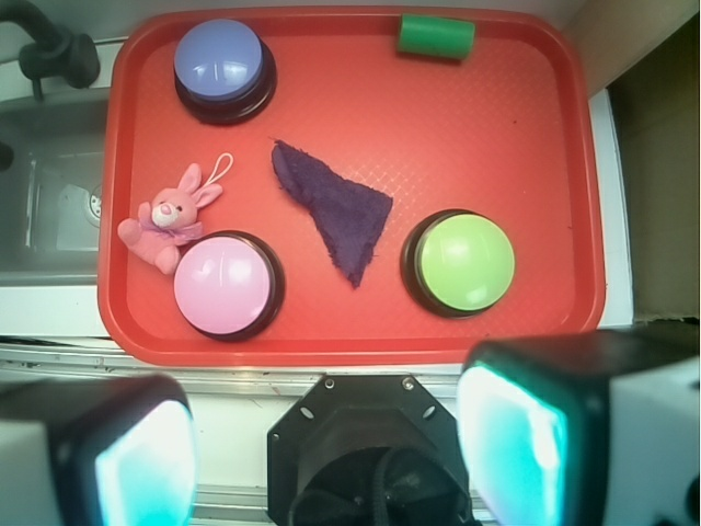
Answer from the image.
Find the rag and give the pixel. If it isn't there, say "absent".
333,209
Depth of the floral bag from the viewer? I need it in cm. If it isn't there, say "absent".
absent
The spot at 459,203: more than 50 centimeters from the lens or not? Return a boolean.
false
